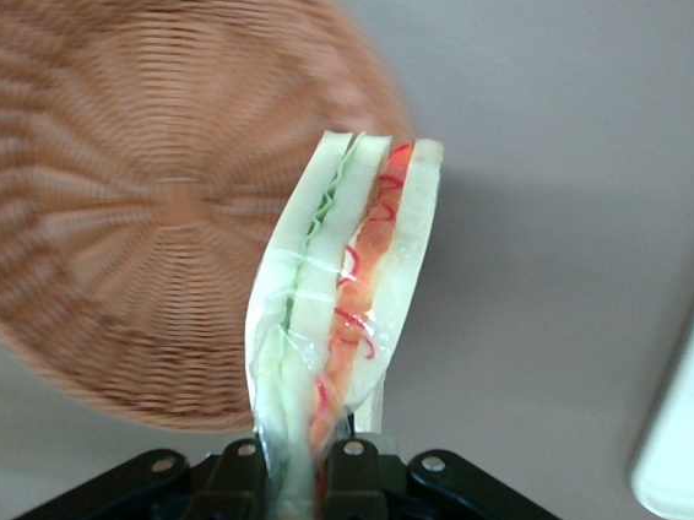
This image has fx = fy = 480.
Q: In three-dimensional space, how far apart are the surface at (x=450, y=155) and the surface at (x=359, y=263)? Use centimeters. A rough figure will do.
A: 18 centimeters.
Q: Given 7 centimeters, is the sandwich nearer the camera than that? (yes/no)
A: No.
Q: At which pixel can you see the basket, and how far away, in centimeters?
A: (x=137, y=191), 31 centimeters
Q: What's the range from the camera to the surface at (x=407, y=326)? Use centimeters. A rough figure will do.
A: 33 centimeters.
